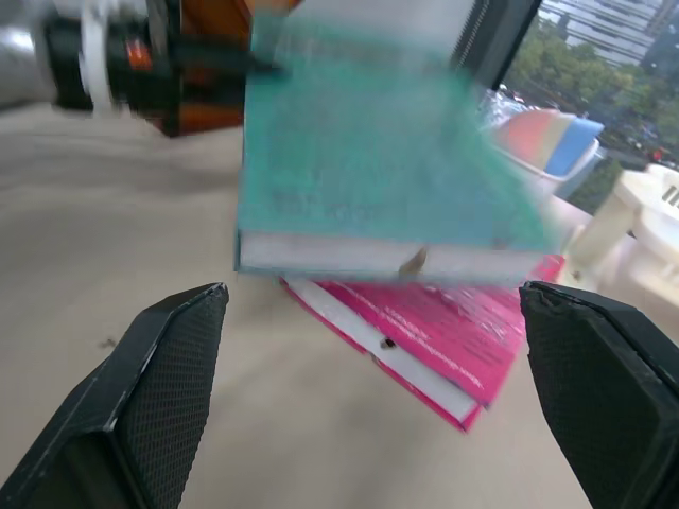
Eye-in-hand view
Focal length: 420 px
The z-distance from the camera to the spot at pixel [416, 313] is 11 in.
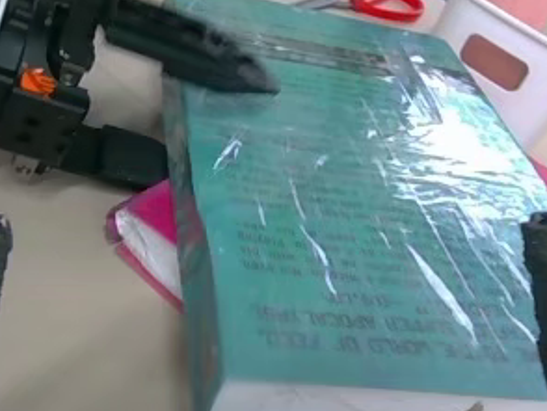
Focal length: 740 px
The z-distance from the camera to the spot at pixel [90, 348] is 10 in.
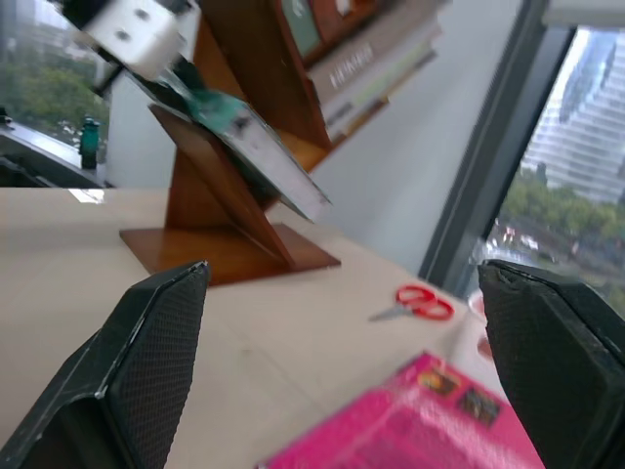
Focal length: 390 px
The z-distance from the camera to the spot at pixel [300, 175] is 15 in.
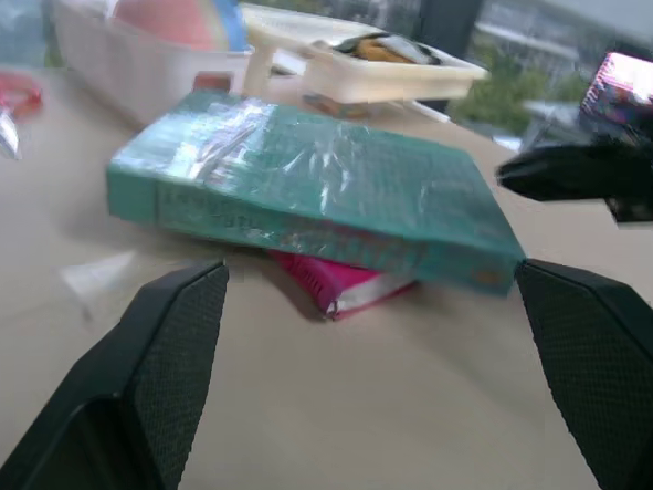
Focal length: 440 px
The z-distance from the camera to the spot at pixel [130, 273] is 9 in.
